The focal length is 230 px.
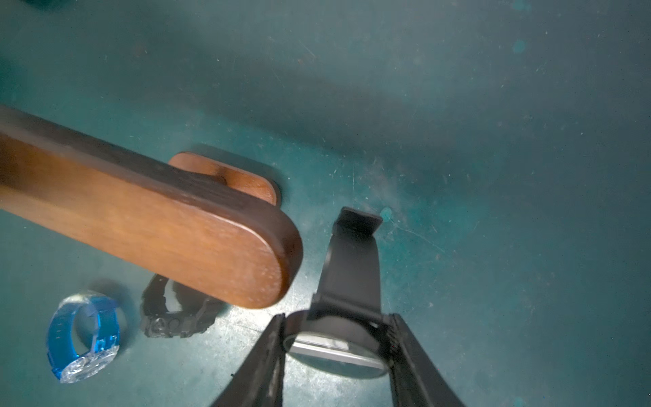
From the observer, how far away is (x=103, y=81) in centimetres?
28.4

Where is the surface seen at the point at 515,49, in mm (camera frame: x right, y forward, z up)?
(197, 246, 150)

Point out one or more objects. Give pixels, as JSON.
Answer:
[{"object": "black watch", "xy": [348, 278]}]

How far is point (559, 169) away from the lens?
0.236 meters

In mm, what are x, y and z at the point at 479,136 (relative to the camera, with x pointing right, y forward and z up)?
(157, 244, 62)

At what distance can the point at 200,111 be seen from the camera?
0.271 m

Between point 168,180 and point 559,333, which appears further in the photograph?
point 559,333

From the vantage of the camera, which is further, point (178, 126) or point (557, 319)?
point (178, 126)

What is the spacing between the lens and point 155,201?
0.093 m

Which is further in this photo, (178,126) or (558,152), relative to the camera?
(178,126)

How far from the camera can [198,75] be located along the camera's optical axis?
0.901 ft

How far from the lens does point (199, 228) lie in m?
0.093

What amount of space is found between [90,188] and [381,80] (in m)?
0.254

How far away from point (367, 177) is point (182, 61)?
0.858ft

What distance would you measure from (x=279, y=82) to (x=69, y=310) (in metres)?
0.336

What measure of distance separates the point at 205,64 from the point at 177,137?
0.292 ft

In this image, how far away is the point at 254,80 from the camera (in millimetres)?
268

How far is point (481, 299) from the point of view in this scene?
233 mm
